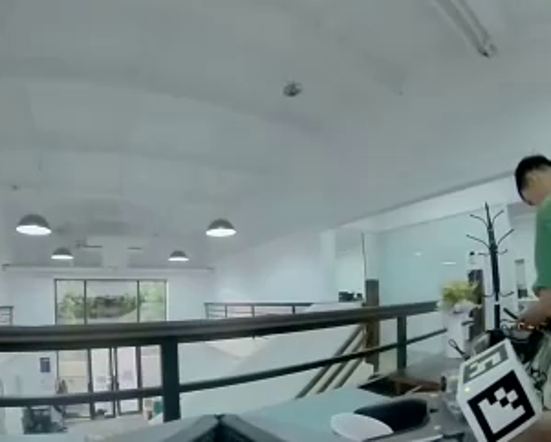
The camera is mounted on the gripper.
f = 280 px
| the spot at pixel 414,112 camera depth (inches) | 131.7 |
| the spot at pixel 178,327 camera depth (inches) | 31.9 |
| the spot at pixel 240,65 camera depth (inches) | 119.4 |
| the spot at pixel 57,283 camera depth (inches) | 186.2 |
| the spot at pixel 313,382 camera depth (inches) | 112.0 |
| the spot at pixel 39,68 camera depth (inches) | 88.9 |
